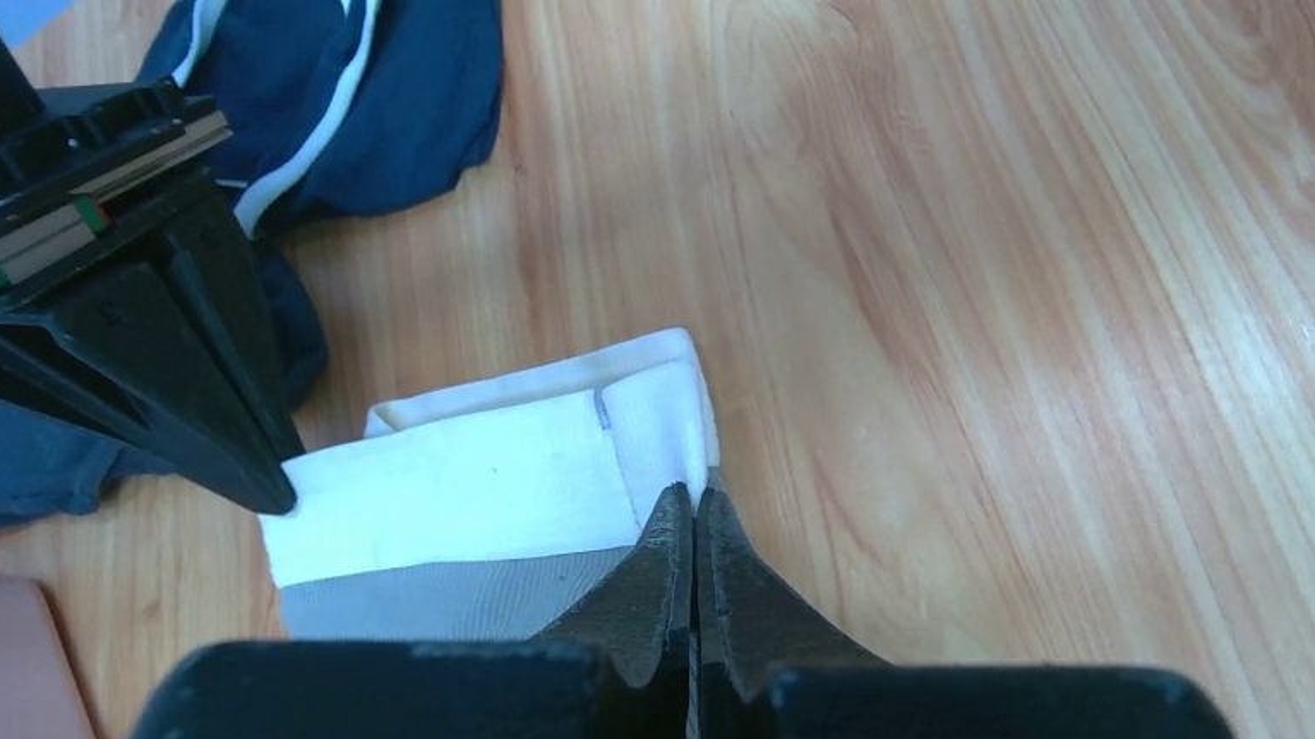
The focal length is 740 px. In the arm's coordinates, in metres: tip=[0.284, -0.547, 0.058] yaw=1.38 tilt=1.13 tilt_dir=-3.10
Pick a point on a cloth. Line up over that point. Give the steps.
Cloth: pixel (470, 515)
Going straight down, the gripper lands at: (766, 516)
Error right in the image ≈ -0.072 m
Error up in the image ≈ -0.001 m
Image right, in the arm's axes = (cos(yaw), sin(yaw)) = (cos(1.38), sin(1.38)) = (0.190, 0.982)
Image up, in the arm's axes = (-sin(yaw), cos(yaw)) = (-0.982, 0.190)
Move = error right * image right + error up * image up = -0.072 * (0.190, 0.982) + (-0.001) * (-0.982, 0.190) = (-0.013, -0.071) m
New position = tip + move = (0.284, -0.547) + (-0.013, -0.071) = (0.271, -0.618) m
Distance to move = sqrt((-0.013)^2 + (-0.071)^2) = 0.072 m
Already lined up (within 0.02 m)? 0.072 >= 0.02, so no
